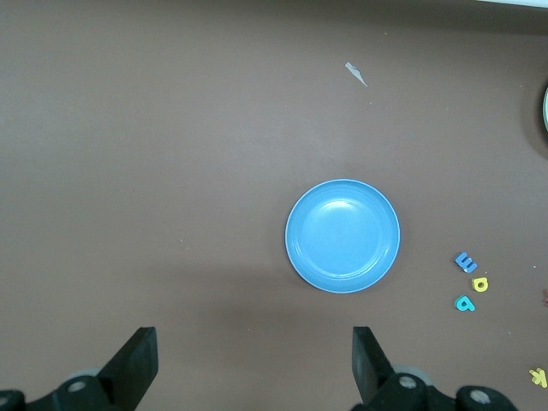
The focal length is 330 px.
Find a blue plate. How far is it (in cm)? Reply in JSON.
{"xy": [343, 226], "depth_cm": 58.6}
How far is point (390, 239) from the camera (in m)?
0.58
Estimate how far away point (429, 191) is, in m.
0.59
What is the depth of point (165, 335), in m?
0.60
